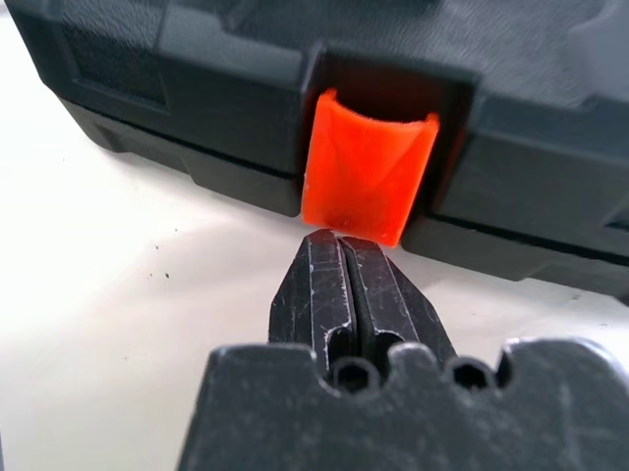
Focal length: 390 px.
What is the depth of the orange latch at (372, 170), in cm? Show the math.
Real span ≈ 2.6 cm
Opposite edges: (308, 155), (421, 182)
Span in the image = √((421 - 308)² + (182 - 155)²) = 116 px
Distance from the camera = focal length × real span / span in the image = 390 × 2.6 / 116 = 8.7 cm
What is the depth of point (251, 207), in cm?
13.8
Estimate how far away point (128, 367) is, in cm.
11.3
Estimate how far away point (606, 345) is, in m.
0.109
